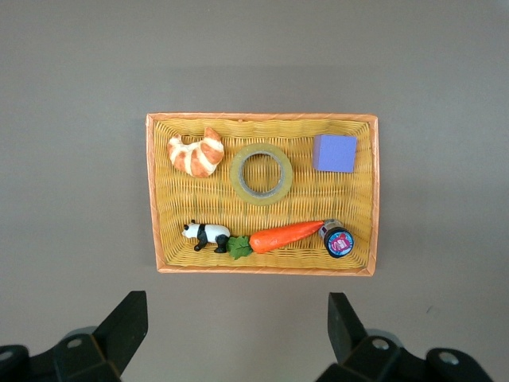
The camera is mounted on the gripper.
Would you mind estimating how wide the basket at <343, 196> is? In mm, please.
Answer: 279 mm
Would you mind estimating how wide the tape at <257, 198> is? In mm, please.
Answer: 109 mm
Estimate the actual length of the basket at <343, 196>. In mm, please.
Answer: 399 mm
